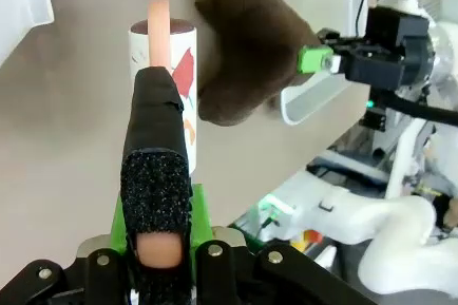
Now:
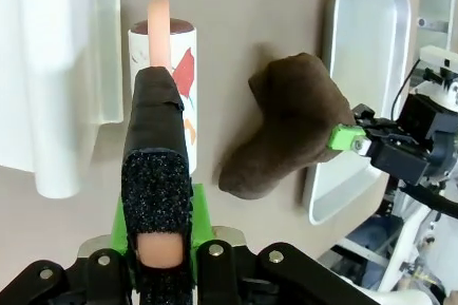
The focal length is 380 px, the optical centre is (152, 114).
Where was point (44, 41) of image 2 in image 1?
out of view
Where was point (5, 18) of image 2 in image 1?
out of view
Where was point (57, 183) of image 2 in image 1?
out of view
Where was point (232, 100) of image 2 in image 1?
out of view
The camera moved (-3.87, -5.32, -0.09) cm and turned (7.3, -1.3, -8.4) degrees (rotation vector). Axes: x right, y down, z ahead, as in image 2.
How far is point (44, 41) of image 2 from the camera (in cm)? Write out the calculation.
Match in image 1: out of view, so can't triangulate
Depth ~ 16.9 cm
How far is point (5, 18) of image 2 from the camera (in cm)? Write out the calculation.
Match in image 1: out of view, so can't triangulate
Depth ~ 18.5 cm
